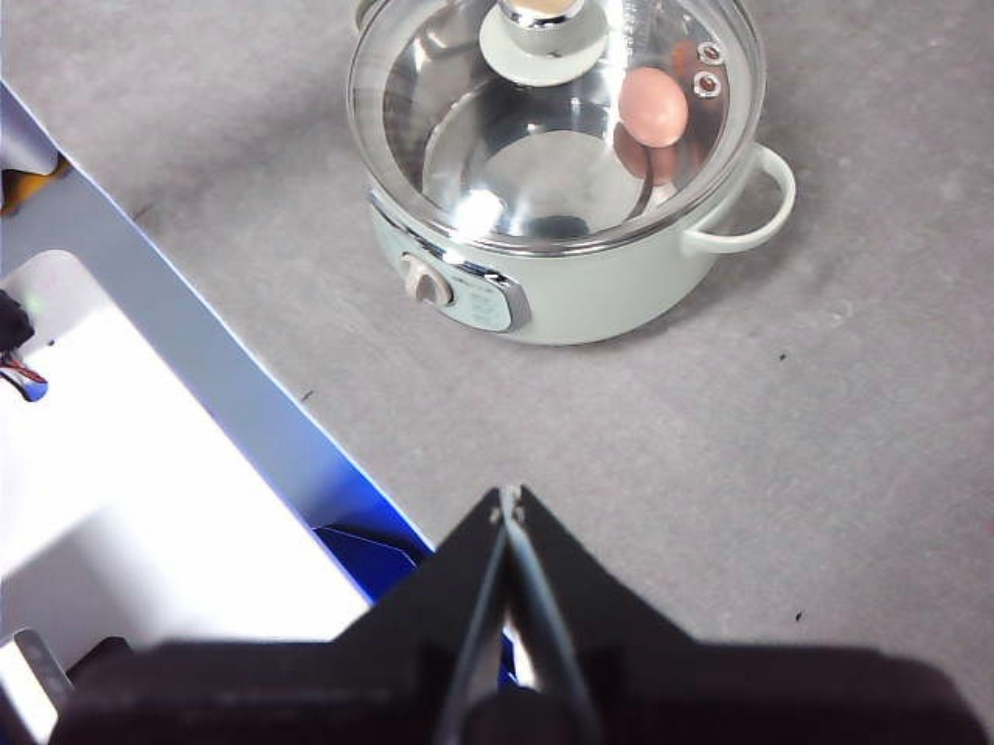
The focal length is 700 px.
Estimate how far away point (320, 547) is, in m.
0.453
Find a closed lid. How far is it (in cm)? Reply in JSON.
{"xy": [466, 117], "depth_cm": 51.5}
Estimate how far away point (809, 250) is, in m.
0.502
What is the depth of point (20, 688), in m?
0.321
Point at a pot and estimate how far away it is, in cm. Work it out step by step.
Location: (598, 297)
Edge pixels: (367, 173), (792, 173)
Size in pixels = 792 - 367 = 425 px
Actual size ~ 23.8 cm
Distance = focal length * actual size / size in pixels = 700 * 23.8 / 425 = 39.2 cm
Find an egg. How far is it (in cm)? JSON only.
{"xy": [653, 104], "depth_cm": 45.3}
